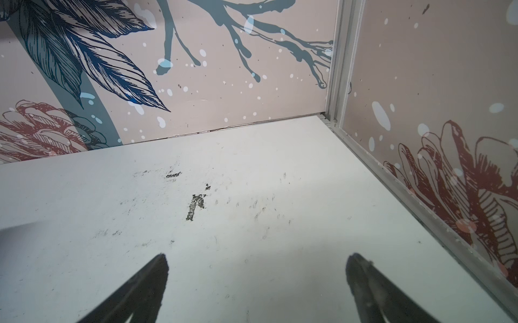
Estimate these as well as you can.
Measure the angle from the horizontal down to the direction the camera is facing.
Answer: 37°.
